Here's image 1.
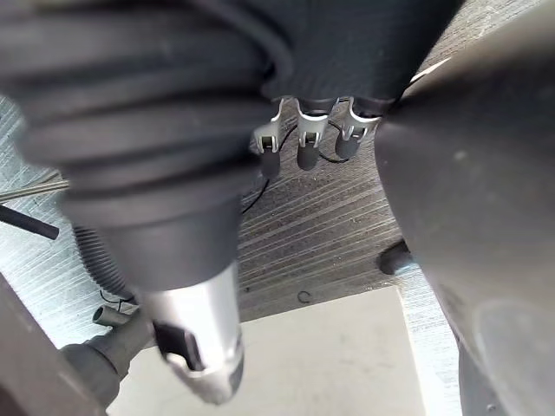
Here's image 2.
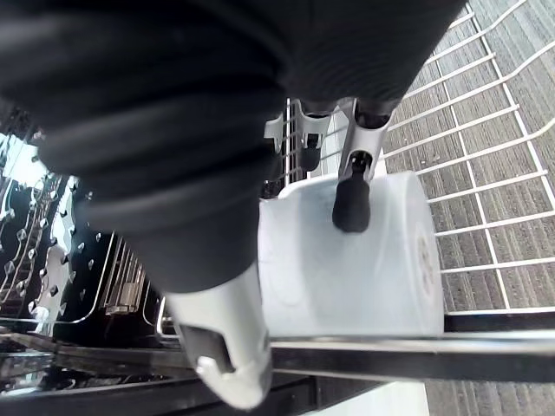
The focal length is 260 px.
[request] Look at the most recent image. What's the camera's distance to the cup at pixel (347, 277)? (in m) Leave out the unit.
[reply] 0.123
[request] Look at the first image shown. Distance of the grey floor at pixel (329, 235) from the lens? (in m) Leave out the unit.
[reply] 0.656
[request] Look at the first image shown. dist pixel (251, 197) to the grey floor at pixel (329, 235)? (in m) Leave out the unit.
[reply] 0.222
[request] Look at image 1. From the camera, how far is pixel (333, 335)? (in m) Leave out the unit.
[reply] 0.591
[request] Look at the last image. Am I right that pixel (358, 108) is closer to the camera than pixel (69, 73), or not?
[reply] no
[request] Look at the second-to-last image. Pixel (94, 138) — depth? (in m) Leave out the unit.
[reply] 0.041
